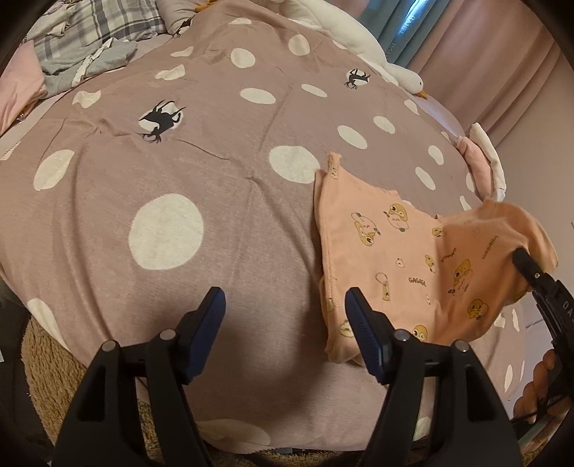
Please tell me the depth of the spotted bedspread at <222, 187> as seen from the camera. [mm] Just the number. 208
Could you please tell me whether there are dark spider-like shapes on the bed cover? Yes, there are dark spider-like shapes on it.
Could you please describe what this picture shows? A peach-coloured piece of fabric with small yellow cartoon prints lies partly lifted on a brown bed cover with pale spots, with black gripper fingers in the foreground and more fabric items around the edges of the bed.
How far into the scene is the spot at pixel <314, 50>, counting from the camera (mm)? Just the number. 465
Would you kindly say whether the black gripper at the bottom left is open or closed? The gripper at the bottom left is open, with its two black fingers spread apart.
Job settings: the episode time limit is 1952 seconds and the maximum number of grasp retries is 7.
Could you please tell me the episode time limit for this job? The episode time limit is 1952 seconds.
